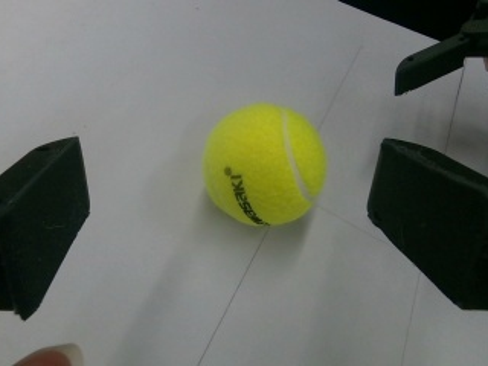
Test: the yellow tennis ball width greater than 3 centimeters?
yep
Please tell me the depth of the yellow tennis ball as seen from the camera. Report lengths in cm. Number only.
15.2
